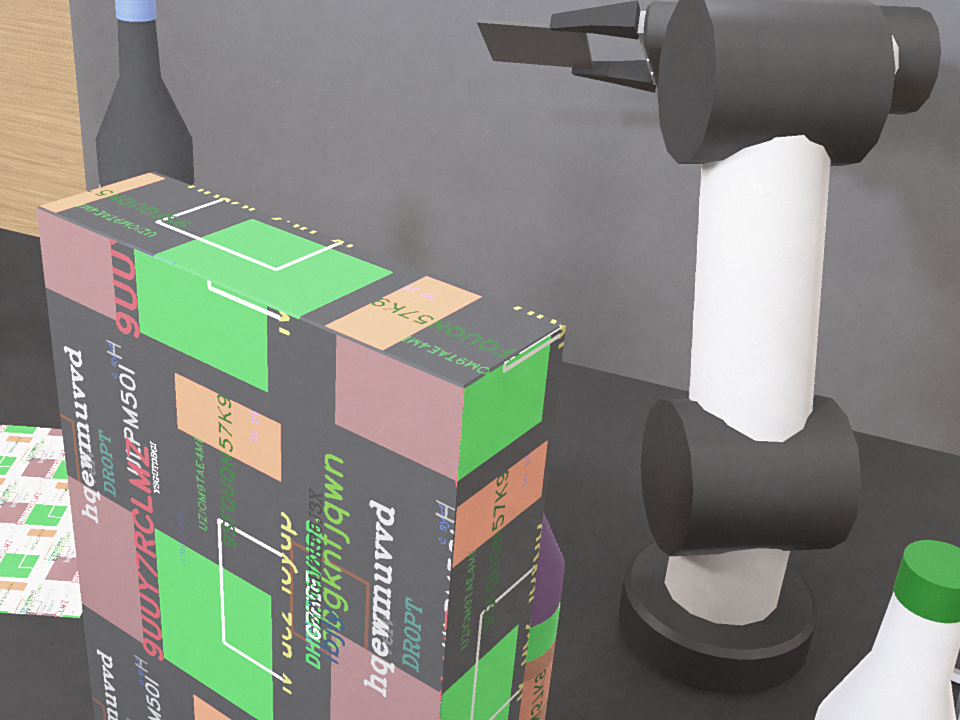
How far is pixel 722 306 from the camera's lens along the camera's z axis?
66.4 cm

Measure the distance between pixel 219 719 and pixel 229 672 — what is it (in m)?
0.033

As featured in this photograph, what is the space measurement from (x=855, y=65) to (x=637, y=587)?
13.22 inches

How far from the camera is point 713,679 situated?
0.707 m

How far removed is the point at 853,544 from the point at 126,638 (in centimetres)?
53.6

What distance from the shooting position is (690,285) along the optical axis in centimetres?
137.4

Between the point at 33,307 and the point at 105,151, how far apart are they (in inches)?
8.88

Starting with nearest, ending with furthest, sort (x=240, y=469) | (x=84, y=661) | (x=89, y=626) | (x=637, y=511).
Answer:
(x=240, y=469) → (x=89, y=626) → (x=84, y=661) → (x=637, y=511)

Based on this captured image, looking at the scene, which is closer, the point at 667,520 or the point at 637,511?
the point at 667,520

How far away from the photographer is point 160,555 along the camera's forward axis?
0.499 meters

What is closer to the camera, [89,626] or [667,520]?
[89,626]

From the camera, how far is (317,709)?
1.546 feet

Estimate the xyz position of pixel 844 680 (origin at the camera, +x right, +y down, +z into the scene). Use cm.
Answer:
(15.5, 13.7, 50.5)

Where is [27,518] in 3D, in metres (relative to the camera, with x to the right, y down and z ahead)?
(-0.312, 0.109, 0.816)

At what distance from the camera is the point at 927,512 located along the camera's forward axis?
90.2 cm

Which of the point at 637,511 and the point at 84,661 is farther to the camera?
the point at 637,511

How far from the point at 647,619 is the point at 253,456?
36.1 cm

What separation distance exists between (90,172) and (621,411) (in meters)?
0.940

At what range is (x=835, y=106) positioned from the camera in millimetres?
628

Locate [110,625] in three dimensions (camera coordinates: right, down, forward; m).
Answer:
(-0.171, 0.123, 0.547)

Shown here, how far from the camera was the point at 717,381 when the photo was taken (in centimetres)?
67.2

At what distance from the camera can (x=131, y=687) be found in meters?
0.557

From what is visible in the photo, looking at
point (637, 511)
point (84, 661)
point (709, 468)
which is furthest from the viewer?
point (637, 511)
